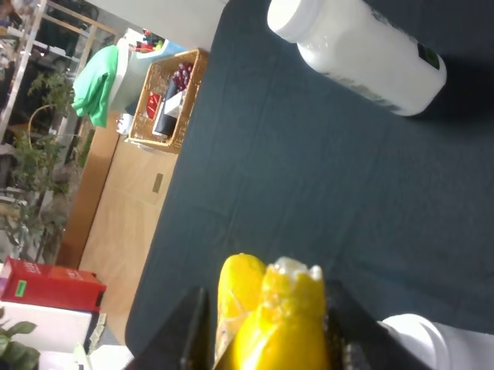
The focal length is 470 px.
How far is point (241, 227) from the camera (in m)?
0.560
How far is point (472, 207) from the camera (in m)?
0.341
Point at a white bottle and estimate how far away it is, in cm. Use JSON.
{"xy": [347, 42], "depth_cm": 32.3}
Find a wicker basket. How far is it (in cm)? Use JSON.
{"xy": [162, 69], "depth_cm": 140.2}
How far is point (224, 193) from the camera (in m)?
0.616
